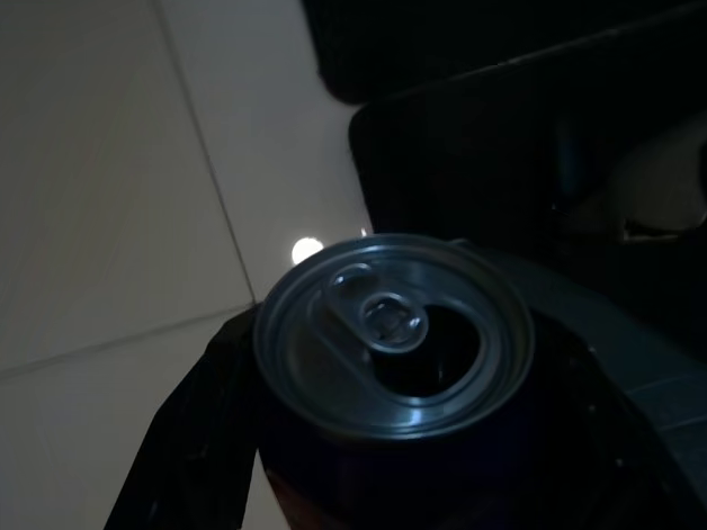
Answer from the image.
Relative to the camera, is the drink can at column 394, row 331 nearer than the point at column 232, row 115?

yep

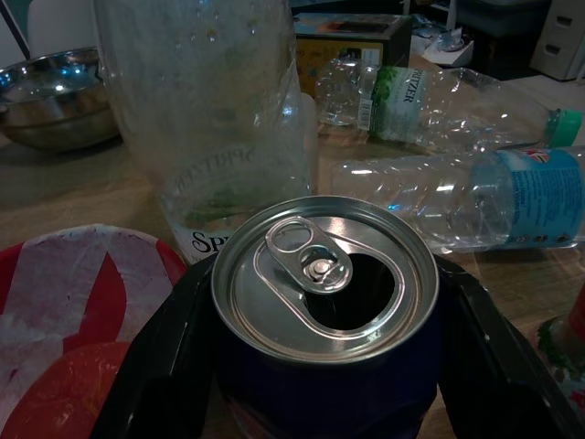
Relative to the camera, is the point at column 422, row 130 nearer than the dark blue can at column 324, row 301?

nope

